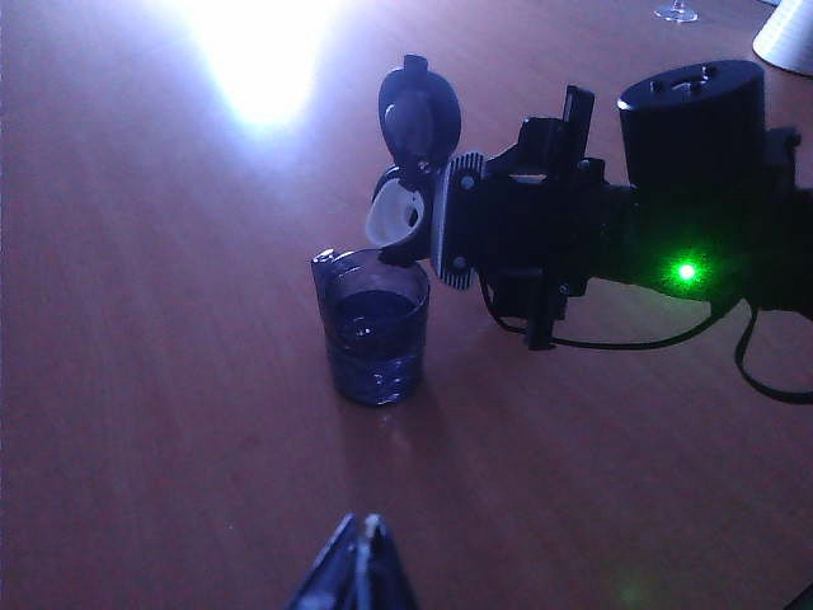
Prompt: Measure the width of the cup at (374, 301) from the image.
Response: 7.0 centimetres

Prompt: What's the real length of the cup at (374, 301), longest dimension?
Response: 11.9 centimetres

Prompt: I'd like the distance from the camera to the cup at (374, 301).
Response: 44.6 centimetres

